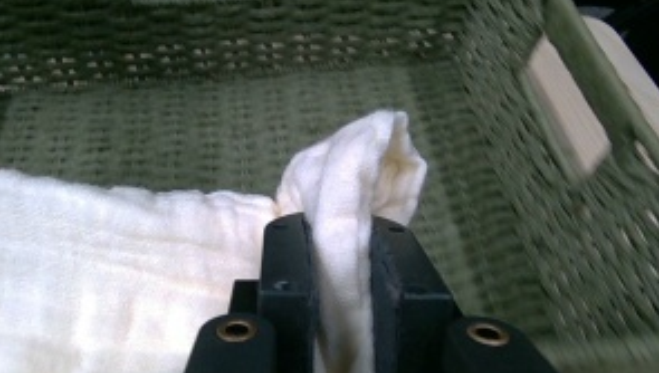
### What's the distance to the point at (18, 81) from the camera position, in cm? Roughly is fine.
33

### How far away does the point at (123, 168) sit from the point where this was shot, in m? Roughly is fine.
0.31

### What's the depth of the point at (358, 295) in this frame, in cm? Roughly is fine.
9

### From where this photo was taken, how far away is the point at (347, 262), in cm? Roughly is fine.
9

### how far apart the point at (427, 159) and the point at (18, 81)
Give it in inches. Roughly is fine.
12

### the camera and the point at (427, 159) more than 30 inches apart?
Nope.

